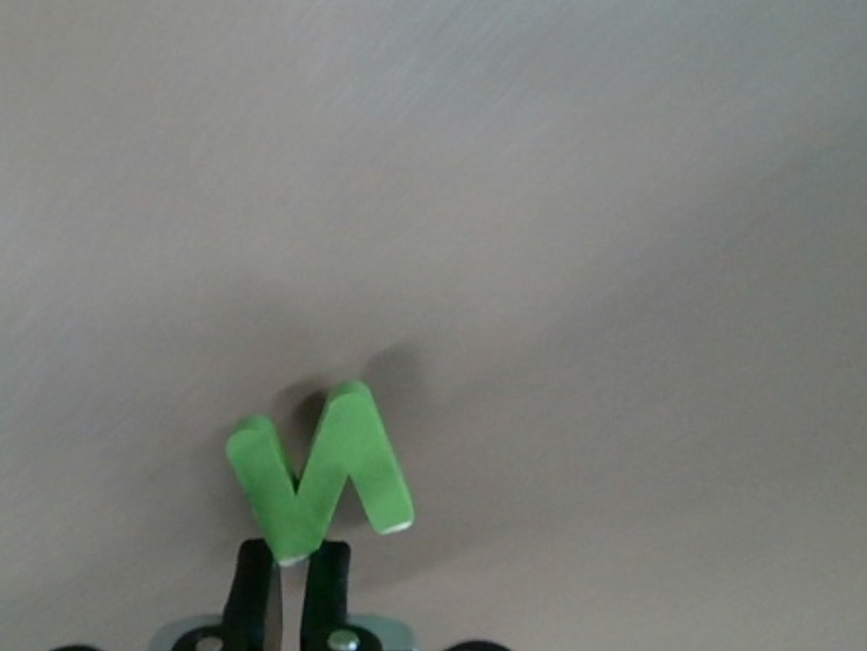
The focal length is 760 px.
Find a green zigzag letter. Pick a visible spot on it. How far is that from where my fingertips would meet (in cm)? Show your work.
Where the fingertips would meet: pixel (293, 581), depth: about 16.4 cm
Green zigzag letter: pixel (293, 509), depth: about 15.2 cm
Ahead = object depth - fingertip depth = 15.2 - 16.4 = -1.2 cm
Right of the fingertips: about 0.1 cm
Down from the fingertips: about -1.9 cm
Total distance = sqrt(ahead^2 + right^2 + down^2) = sqrt((-1.2)^2 + 0.1^2 + (-1.9)^2) = 2.2 cm
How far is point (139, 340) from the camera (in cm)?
16.3
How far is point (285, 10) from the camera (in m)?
0.154
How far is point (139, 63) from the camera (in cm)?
15.4
